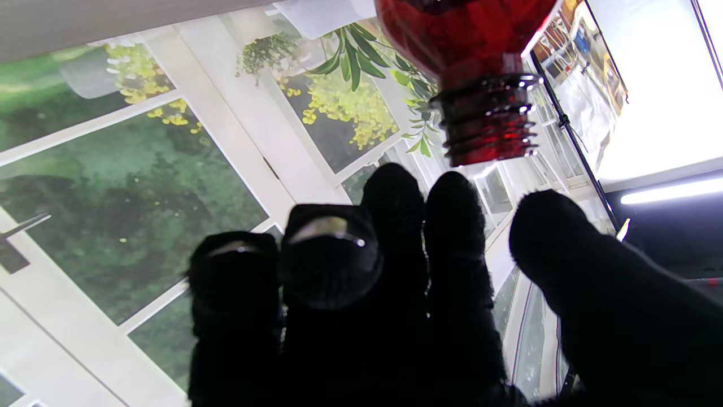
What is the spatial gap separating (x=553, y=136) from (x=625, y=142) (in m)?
2.569

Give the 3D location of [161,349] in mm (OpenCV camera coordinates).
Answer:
(-246, 175, 361)

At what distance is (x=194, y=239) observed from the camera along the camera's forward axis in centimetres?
39.7

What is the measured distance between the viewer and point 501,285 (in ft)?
2.739

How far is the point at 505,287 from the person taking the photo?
0.844 m

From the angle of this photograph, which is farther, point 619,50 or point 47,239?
point 619,50

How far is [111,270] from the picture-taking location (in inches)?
13.47

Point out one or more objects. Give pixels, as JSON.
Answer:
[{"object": "bottle", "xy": [486, 121]}]

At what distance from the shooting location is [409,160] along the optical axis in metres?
0.666

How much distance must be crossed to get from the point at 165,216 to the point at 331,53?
389 mm

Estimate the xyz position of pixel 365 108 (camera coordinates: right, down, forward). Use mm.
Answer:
(-7, -182, 606)

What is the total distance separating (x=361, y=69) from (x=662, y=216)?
3555 mm

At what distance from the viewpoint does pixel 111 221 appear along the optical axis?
1.141 feet

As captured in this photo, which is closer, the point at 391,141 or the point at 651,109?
the point at 391,141

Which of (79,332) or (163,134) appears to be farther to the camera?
(163,134)

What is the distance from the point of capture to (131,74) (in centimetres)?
37.8

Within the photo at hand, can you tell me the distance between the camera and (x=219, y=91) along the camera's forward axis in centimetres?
43.6

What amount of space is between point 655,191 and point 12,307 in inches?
157.73
